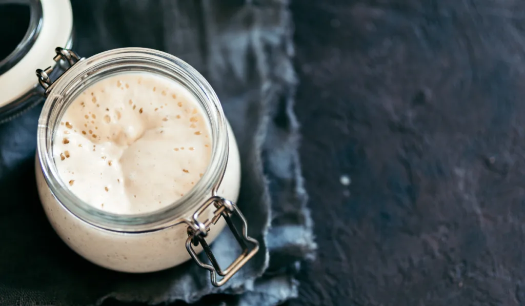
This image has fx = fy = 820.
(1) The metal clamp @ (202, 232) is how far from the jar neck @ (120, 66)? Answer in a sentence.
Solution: Measured point to point, the jar neck @ (120, 66) and the metal clamp @ (202, 232) are 10.7 cm apart.
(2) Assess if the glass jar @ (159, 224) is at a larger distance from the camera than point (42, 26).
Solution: no
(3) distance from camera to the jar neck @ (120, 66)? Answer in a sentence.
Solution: The jar neck @ (120, 66) sits 45.1 cm from the camera.
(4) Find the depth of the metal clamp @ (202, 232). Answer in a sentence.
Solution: The range from the camera to the metal clamp @ (202, 232) is 41.4 cm.
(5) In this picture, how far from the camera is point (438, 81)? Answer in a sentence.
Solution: The range from the camera to point (438, 81) is 57.1 cm.
